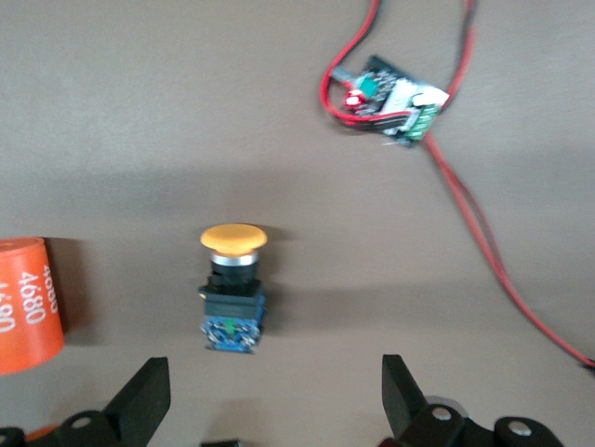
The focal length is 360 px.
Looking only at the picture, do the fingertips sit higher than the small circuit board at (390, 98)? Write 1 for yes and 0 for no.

0.

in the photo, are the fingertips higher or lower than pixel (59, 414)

The fingertips are higher in the photo.

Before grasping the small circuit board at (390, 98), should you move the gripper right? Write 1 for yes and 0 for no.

1

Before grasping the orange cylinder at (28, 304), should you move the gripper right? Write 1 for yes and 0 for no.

0

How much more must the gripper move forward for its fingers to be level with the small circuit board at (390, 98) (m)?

About 0.053 metres.

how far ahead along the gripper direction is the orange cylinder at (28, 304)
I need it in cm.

The orange cylinder at (28, 304) is 6.6 centimetres ahead.

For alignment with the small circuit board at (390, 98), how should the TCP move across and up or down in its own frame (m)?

It's 0.062 metres to the right and 0.132 metres up in the gripper's frame.

